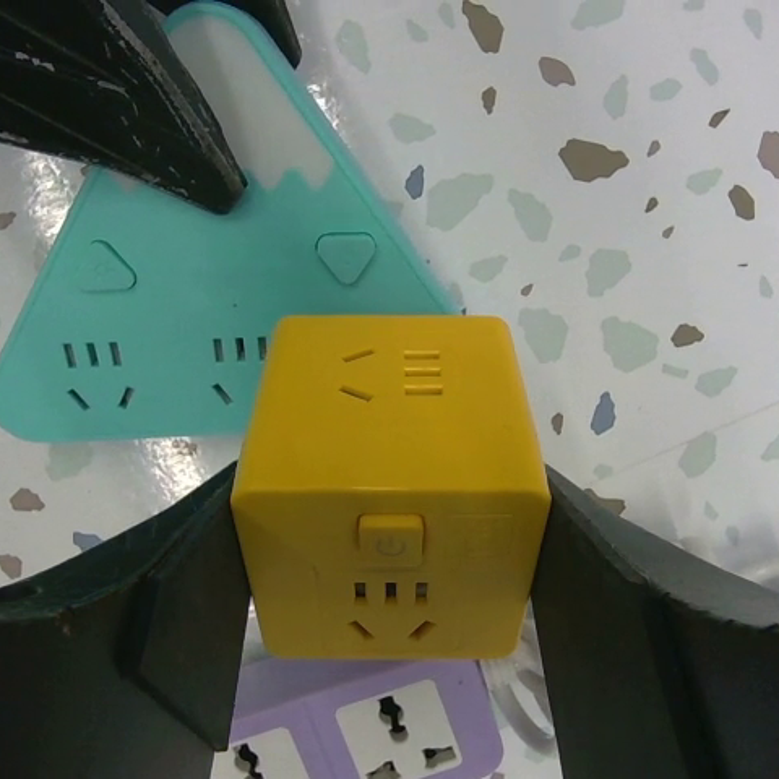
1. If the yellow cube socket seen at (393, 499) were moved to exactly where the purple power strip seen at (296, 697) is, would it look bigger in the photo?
No.
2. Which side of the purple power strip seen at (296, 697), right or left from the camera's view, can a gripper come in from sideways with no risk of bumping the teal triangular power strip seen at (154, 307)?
Right.
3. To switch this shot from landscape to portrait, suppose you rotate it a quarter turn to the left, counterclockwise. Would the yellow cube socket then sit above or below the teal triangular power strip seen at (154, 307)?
Above.
